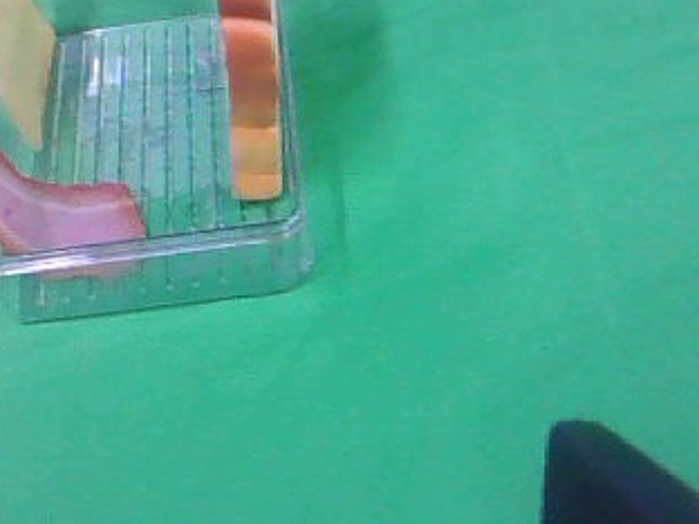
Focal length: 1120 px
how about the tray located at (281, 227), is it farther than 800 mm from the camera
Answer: nope
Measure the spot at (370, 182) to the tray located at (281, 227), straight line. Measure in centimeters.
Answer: About 7.8 cm.
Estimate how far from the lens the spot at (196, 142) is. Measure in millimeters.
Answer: The depth is 499 mm.
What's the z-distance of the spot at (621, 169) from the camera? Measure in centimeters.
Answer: 46.9 cm, roughly.
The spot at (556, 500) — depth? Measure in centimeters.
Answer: I'd say 11.8 cm.
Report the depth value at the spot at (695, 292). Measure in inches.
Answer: I'd say 17.0 in.
